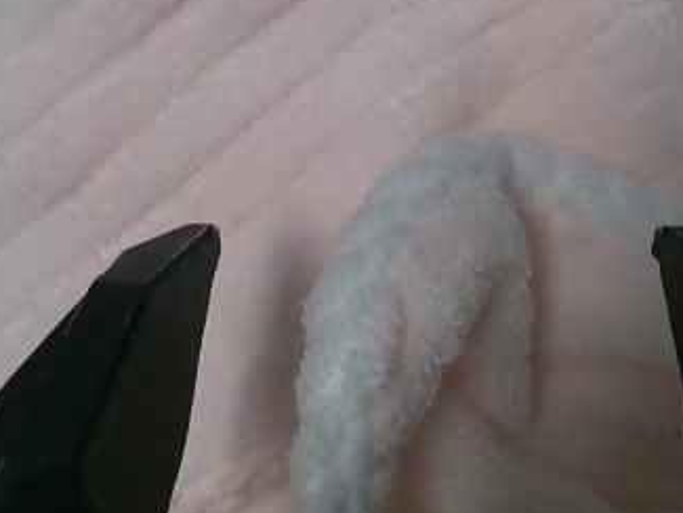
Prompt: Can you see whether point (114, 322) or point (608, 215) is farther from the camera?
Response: point (608, 215)

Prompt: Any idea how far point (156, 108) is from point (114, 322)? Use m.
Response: 0.085

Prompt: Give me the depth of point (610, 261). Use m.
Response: 0.156

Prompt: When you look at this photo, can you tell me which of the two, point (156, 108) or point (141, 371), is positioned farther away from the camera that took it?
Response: point (156, 108)

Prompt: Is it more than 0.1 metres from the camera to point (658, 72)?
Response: Yes.

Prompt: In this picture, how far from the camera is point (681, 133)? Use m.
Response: 0.157

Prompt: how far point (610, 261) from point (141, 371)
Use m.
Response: 0.097

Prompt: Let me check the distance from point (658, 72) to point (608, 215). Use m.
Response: 0.030

